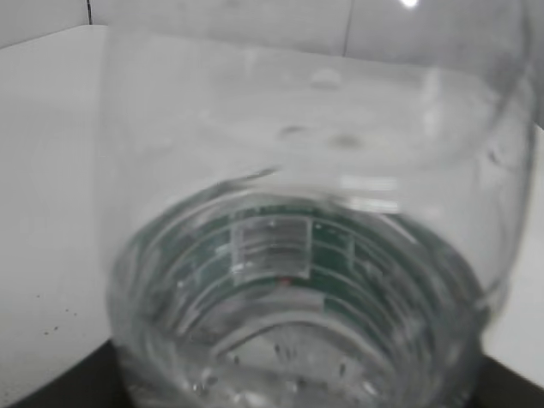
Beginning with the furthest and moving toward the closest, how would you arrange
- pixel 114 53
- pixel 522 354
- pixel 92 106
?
pixel 114 53
pixel 92 106
pixel 522 354

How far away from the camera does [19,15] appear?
497 mm

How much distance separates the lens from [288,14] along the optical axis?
0.584 m

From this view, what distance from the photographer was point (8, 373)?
0.461 feet

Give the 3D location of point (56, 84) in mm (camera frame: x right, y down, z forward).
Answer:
(-198, -110, 388)

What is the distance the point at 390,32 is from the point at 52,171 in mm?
491

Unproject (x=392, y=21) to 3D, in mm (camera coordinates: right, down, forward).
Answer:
(166, -252, 575)

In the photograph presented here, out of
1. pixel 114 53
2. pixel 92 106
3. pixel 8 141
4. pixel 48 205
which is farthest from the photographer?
pixel 114 53

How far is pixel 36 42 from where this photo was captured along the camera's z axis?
51.0cm

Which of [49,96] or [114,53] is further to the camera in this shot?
[114,53]

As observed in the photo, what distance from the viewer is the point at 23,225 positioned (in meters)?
0.208

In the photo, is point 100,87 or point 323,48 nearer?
point 100,87

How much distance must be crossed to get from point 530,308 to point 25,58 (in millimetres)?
501

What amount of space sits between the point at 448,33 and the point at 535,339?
50.7 cm

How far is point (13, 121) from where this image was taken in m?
0.311

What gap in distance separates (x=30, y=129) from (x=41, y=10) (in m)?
0.325

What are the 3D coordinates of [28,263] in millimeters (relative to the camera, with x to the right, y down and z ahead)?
(-106, 26, 186)

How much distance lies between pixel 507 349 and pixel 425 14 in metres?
0.520

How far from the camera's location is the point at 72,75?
41.8 cm

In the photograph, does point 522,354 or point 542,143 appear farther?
point 542,143

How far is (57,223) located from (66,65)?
300 millimetres

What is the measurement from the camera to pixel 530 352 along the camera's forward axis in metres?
0.170

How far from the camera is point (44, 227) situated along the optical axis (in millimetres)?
209
